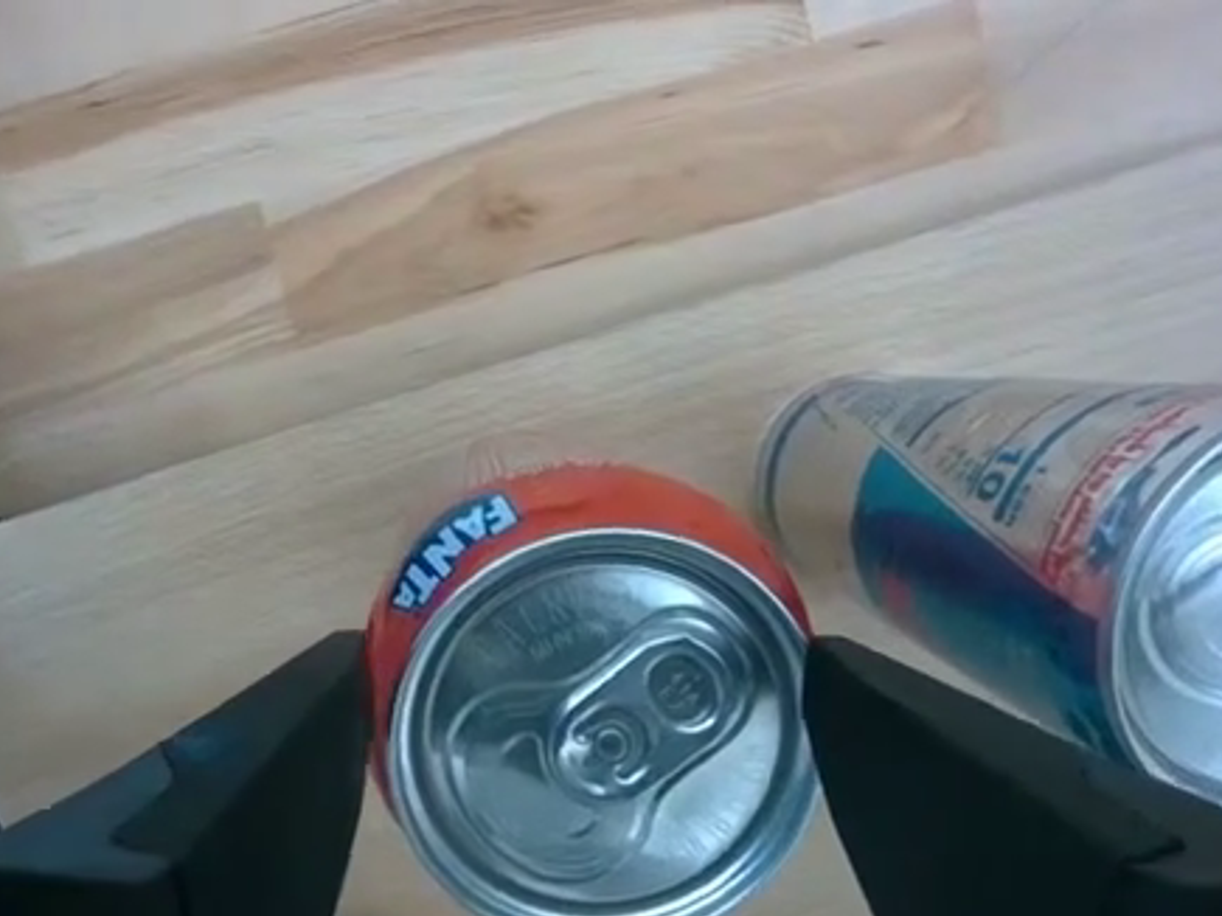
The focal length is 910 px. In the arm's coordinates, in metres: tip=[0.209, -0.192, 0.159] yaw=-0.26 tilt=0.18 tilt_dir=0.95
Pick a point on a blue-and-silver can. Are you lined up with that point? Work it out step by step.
Blue-and-silver can: pixel (1122, 543)
Going straight down, the gripper lands at: (592, 673)
Offset right in the image ≈ 0.060 m
Offset up in the image ≈ 0.015 m
Image right, in the arm's axes = (cos(yaw), sin(yaw)) = (cos(-0.26), sin(-0.26)) = (0.966, -0.257)
Image up, in the arm's axes = (-sin(yaw), cos(yaw)) = (0.257, 0.966)
Move = offset right · image right + offset up · image up = 0.060 · (0.966, -0.257) + 0.015 · (0.257, 0.966) = (0.062, -0.001) m
New position = tip + move = (0.209, -0.192) + (0.062, -0.001) = (0.271, -0.193) m
Distance to move = √(0.062² + (-0.001)²) = 0.062 m
Lined up (within 0.02 m)? 0.062 ≥ 0.02, so no
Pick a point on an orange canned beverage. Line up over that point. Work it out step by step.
Orange canned beverage: pixel (591, 760)
Going straight down, the gripper lands at: (592, 673)
Offset right in the image ≈ 0.000 m
Offset up in the image ≈ -0.011 m
Image right, in the arm's axes = (cos(yaw), sin(yaw)) = (cos(-0.26), sin(-0.26)) = (0.966, -0.257)
Image up, in the arm's axes = (-sin(yaw), cos(yaw)) = (0.257, 0.966)
Move = offset right · image right + offset up · image up = 0.000 · (0.966, -0.257) + (-0.011) · (0.257, 0.966) = (-0.003, -0.011) m
New position = tip + move = (0.209, -0.192) + (-0.003, -0.011) = (0.206, -0.203) m
Distance to move = √((-0.003)² + (-0.011)²) = 0.011 m
Lined up before moving (within 0.02 m)? 0.011 < 0.02, so yes
